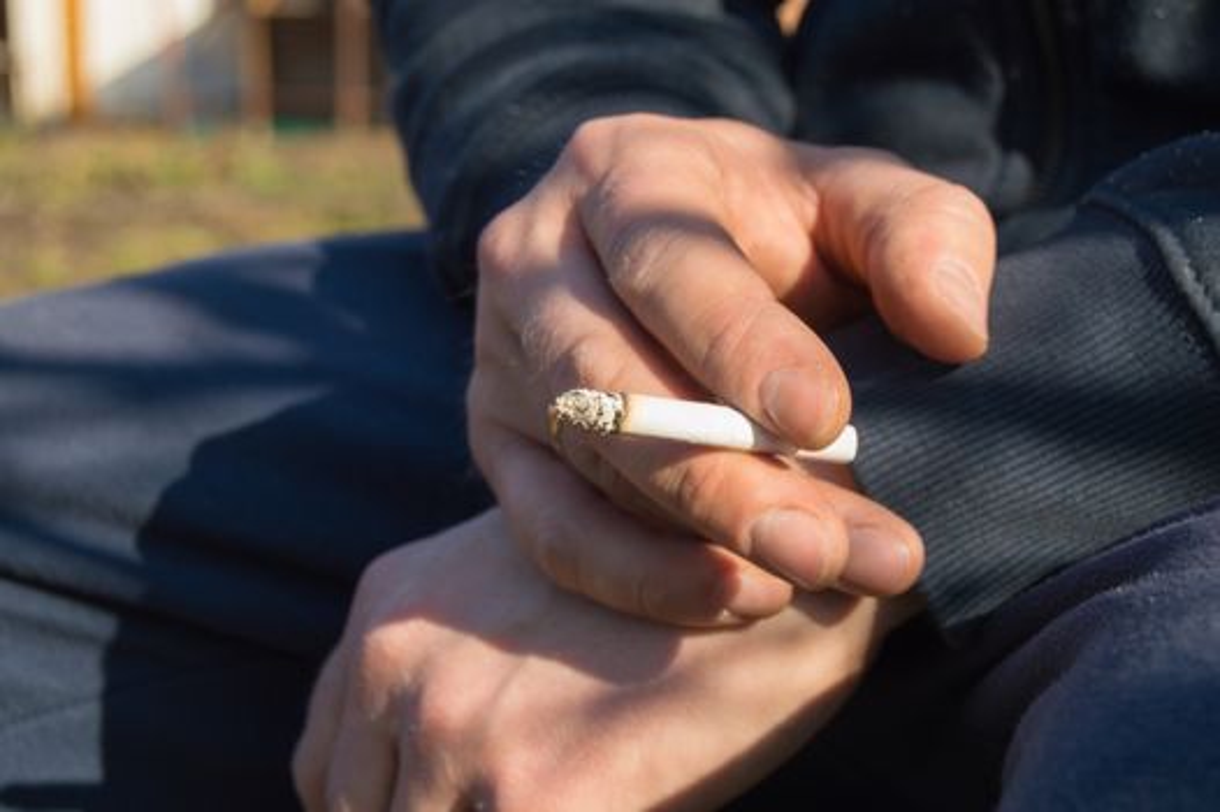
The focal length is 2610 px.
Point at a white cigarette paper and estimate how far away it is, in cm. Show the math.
Pixel: (685, 423)
Edges: (550, 404), (854, 451)
Apparent size = sqrt((854 - 550)^2 + (451 - 404)^2) = 308 px
Physical size: about 6.3 cm
Distance from the camera = focal length * physical size / apparent size = 2610 * 6.3 / 308 = 53.4 cm
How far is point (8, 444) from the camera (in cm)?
73.9
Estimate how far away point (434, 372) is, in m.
0.773
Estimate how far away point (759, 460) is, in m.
0.556
